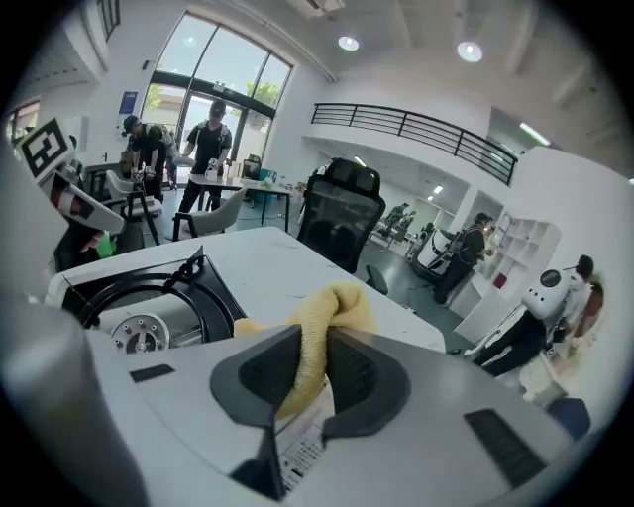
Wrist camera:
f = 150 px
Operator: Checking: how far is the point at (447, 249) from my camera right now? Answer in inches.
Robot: 90.7 in
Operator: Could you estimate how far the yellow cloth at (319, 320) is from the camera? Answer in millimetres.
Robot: 94 mm
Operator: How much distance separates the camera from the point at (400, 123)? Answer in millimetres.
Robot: 2851 mm
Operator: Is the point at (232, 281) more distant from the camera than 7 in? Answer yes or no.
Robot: yes
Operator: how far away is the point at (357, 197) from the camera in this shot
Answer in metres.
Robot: 0.884 m
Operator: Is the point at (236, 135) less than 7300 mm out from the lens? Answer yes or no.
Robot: yes
